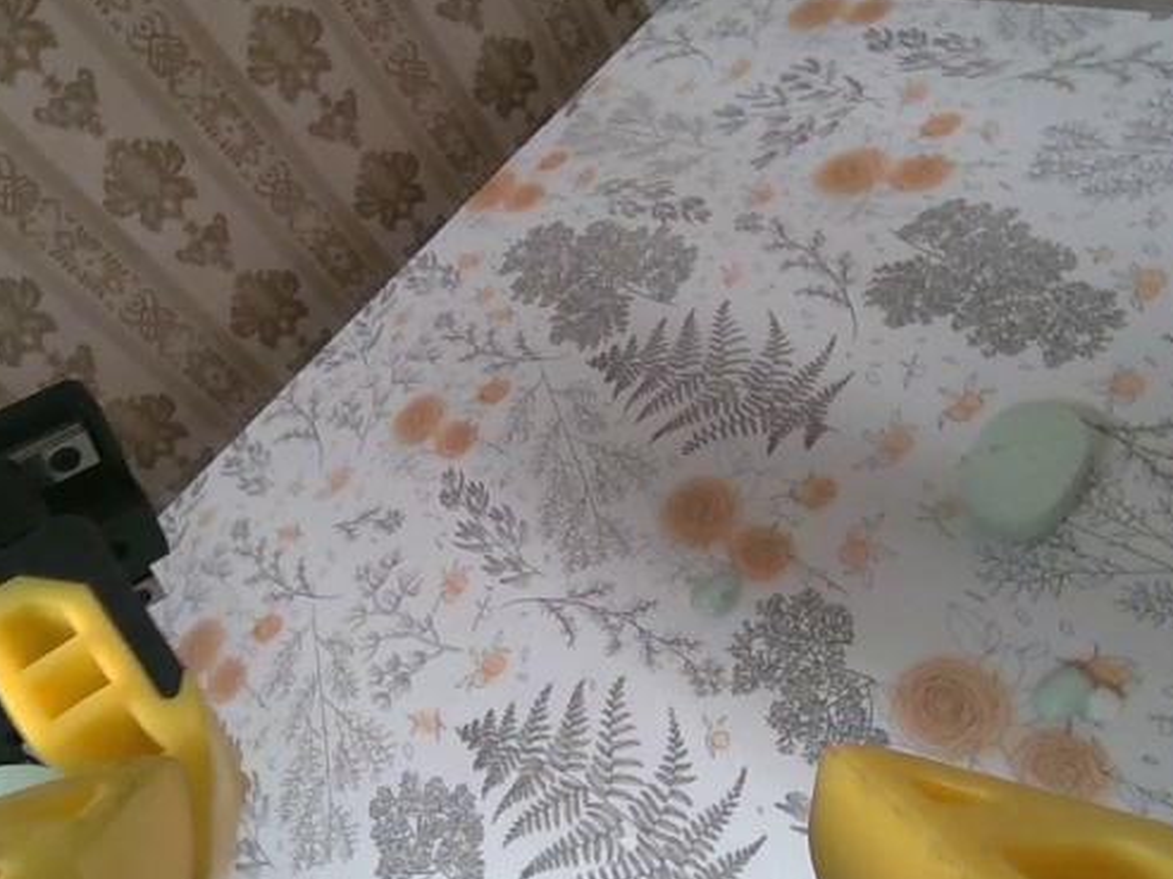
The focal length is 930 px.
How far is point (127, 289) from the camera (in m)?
0.695
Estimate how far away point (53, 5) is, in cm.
59.5
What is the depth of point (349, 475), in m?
0.619
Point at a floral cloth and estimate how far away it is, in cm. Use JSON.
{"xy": [826, 227], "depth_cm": 53.7}
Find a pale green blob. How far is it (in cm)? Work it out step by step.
Position in the image: (1026, 463)
Edges: (989, 534), (1061, 405)
Size in the image = sqrt((1061 - 989)^2 + (534 - 405)^2) = 148 px
Actual size ≈ 6.3 cm
Distance from the camera = focal length * actual size / size in the image = 930 * 6.3 / 148 = 39.6 cm
